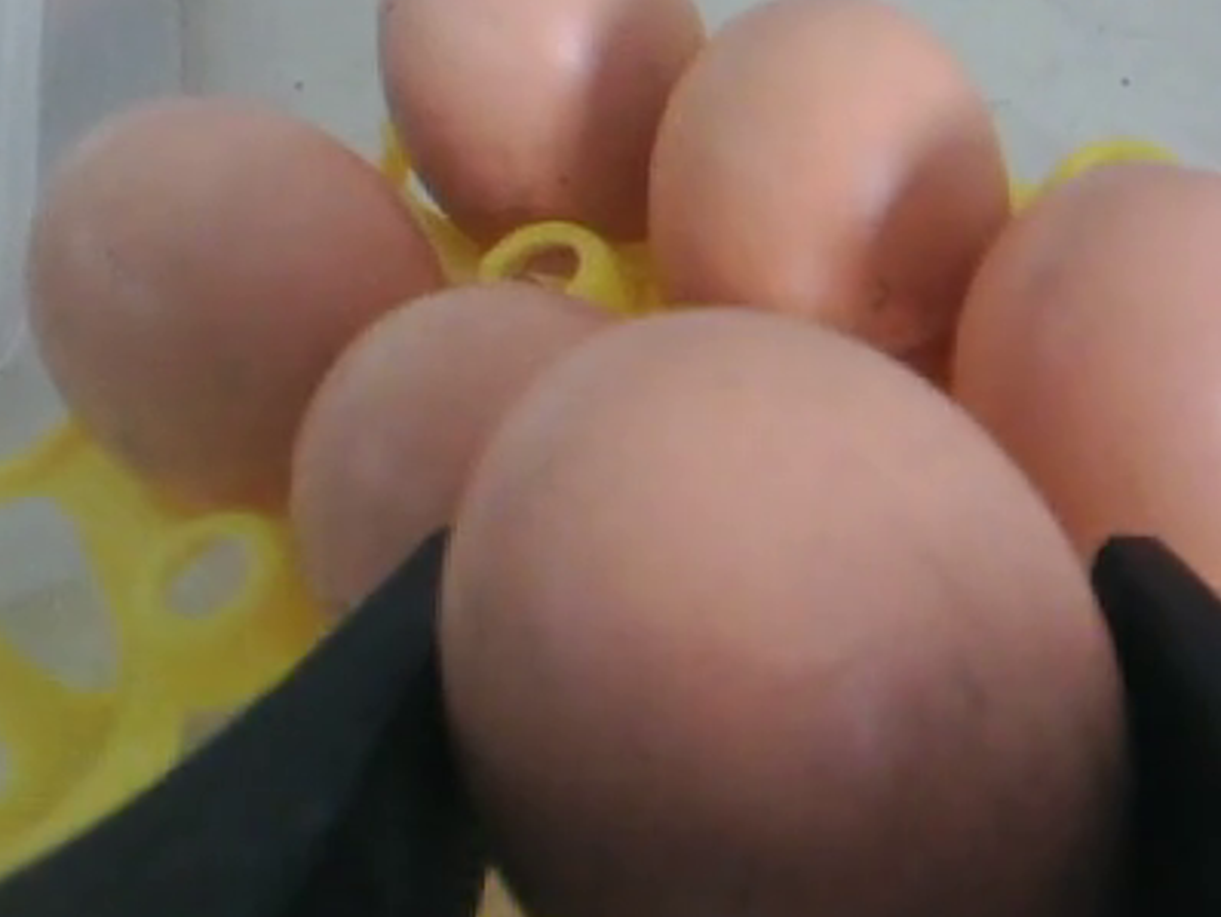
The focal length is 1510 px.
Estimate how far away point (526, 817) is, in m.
0.085
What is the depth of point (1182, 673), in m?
0.095
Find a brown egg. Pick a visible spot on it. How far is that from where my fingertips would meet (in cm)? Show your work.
Where the fingertips would meet: pixel (798, 640), depth ≈ 12.0 cm
Brown egg: pixel (777, 667), depth ≈ 8.0 cm
Forward = object depth − fingertip depth = 8.0 − 12.0 = -4.0 cm
Right of the fingertips ≈ -0.1 cm
Down from the fingertips ≈ -0.9 cm
Distance = √(forward² + right² + down²) = √((-4.0)² + (-0.1)² + (-0.9)²) = 4.1 cm
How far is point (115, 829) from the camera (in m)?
0.076
